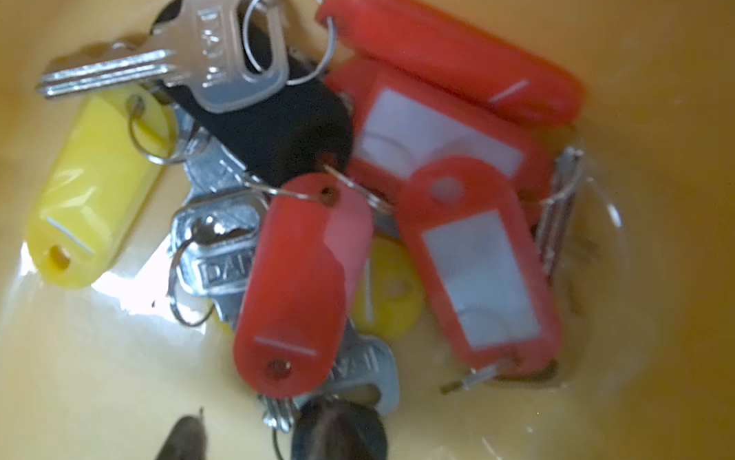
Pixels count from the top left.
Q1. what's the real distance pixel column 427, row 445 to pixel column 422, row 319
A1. 1.3 inches

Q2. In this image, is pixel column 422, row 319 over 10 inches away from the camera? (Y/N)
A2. N

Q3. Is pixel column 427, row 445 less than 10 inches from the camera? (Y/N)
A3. Y

